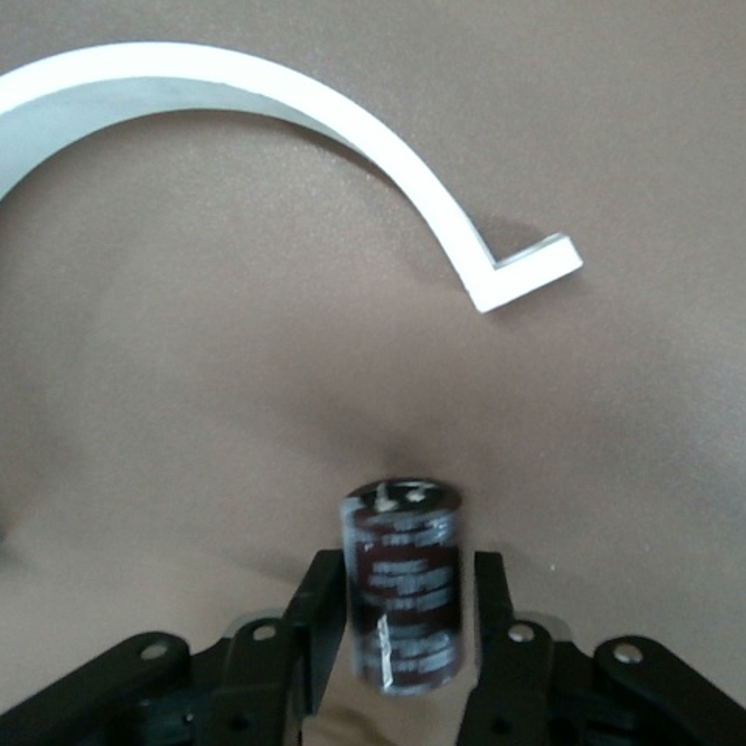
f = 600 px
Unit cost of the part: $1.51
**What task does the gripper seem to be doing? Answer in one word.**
Grasping

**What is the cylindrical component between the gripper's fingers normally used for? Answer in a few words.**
Storing electrical charge

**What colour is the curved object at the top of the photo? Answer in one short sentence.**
The curved object is white.

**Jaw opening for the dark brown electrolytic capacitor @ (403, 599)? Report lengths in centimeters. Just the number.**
2.8

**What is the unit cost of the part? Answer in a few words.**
$1.51

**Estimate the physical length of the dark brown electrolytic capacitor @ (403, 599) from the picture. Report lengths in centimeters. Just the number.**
5.2

